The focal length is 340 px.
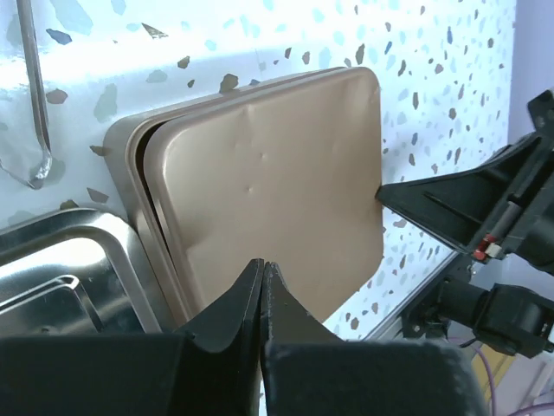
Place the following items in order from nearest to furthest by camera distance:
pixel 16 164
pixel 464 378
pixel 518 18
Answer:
pixel 464 378
pixel 16 164
pixel 518 18

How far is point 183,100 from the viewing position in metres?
0.230

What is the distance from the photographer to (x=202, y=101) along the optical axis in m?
0.233

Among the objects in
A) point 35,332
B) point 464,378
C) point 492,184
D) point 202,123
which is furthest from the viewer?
point 492,184

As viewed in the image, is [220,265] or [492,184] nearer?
[220,265]

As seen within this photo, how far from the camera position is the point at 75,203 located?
0.202 metres

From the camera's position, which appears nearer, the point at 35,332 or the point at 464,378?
the point at 464,378

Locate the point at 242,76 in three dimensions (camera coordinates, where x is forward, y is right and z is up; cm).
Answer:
(25.4, -3.0, 10.1)

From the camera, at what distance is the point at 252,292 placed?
104 mm

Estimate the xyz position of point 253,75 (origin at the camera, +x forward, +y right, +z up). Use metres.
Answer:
(0.260, -0.023, 0.104)

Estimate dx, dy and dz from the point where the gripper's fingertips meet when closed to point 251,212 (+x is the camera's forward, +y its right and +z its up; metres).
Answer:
(0.040, -0.009, 0.023)

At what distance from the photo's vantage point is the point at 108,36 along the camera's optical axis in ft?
0.639

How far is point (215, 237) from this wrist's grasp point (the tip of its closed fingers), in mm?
39

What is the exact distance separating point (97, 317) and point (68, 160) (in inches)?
4.10

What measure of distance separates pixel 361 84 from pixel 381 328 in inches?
13.61

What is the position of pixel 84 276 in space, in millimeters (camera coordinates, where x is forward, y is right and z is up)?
(212, -126, -42)

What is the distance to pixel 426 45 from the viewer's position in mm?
394

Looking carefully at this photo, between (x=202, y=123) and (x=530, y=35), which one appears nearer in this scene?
(x=202, y=123)

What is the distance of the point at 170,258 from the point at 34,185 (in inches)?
3.58

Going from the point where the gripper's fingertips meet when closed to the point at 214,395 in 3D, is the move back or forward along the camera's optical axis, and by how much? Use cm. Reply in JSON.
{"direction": "back", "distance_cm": 9.7}

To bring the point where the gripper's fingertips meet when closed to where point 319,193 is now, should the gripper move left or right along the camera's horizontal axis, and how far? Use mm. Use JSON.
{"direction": "right", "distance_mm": 34}

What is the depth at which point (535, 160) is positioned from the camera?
241 millimetres

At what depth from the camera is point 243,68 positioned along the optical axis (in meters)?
0.253

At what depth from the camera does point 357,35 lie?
1.050 feet

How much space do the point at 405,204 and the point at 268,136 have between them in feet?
0.479

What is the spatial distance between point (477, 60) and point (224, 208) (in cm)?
48.5

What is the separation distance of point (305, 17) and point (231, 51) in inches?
3.13
